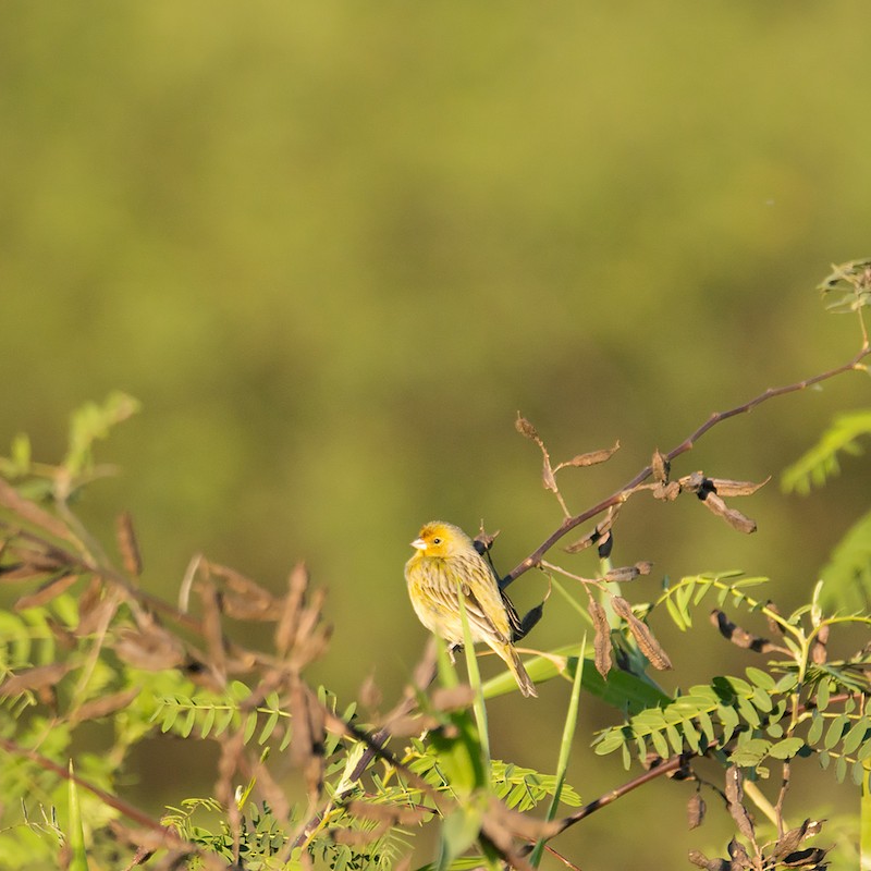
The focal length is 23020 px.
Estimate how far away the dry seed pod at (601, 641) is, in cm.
1104.9
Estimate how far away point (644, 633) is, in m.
11.085
